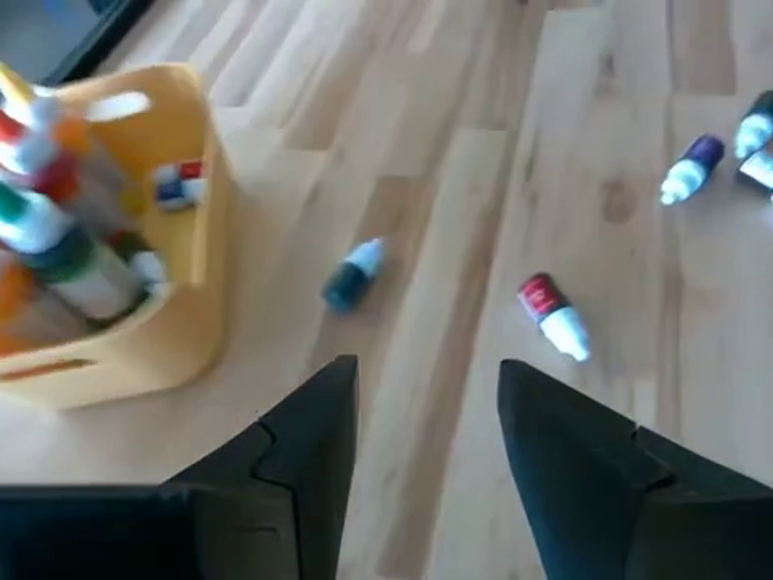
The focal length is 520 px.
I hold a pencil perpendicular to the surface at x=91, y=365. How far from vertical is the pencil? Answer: 86 deg.
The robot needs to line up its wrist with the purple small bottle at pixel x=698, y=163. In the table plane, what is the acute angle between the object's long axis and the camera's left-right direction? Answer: 45 deg.
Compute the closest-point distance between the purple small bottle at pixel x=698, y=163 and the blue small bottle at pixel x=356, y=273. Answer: 16 cm.
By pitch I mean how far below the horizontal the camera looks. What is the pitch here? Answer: 56 deg.
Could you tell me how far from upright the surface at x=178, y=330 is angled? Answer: 10 deg.
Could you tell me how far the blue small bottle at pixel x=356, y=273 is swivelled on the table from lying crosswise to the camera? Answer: 56 deg.
